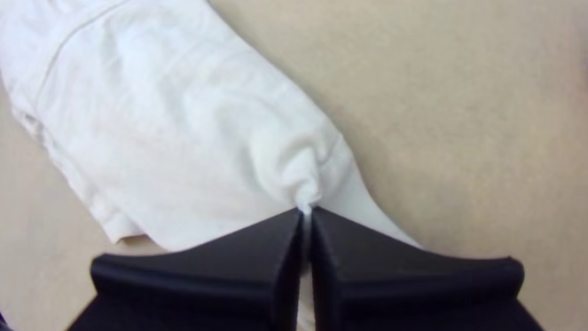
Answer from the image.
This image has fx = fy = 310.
Operator: please estimate depth for the point at (52, 161)
Report lengths in centimeters. Reply in plain English.
Robot: Its depth is about 16.1 cm.
Operator: Which is the more faraway one, the point at (399, 27) or the point at (216, 133)? Reply in plain English.
Robot: The point at (399, 27), I'd say.
Operator: Not the pixel distance, the real one: how far is the point at (98, 28) from the point at (347, 14)? Report lengths in centimeters. Reply in plain English.
Robot: Approximately 17.1 cm.
